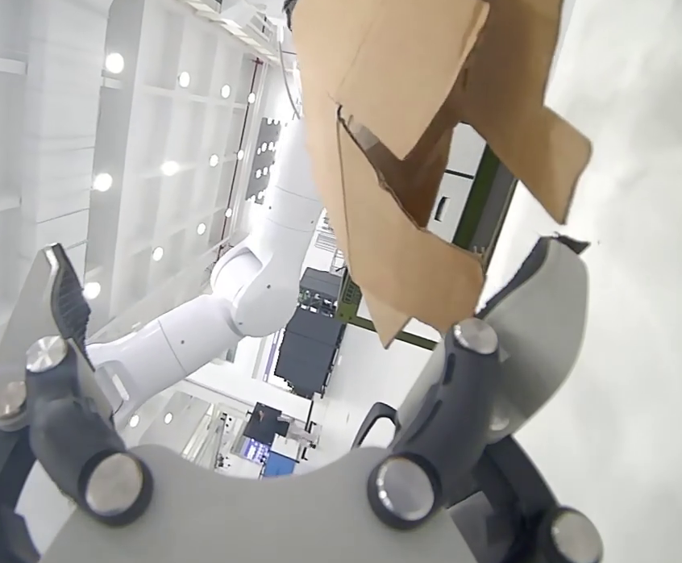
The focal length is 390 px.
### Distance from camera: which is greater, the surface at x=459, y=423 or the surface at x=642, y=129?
the surface at x=642, y=129

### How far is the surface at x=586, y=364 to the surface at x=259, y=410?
534.4cm

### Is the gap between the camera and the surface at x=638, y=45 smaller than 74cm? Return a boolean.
true

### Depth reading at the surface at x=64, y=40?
303.9cm

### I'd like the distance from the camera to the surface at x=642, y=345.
30.4cm

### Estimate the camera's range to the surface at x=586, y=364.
36.2cm

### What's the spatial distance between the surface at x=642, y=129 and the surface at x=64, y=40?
458.0cm

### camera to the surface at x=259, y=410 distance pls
529.0cm

